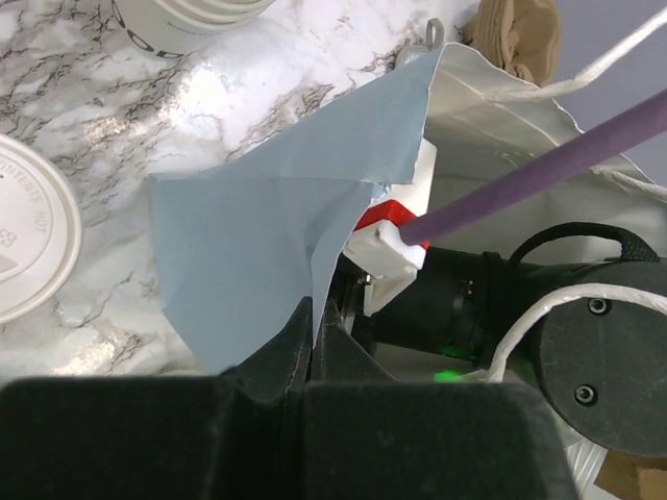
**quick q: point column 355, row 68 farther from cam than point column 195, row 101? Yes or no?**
Yes.

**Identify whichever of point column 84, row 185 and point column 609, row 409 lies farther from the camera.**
Point column 84, row 185.

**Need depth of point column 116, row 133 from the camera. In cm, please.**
Approx. 29.7 cm.

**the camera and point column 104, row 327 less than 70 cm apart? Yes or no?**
Yes.

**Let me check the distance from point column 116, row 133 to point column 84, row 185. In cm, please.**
Approx. 4.4 cm.

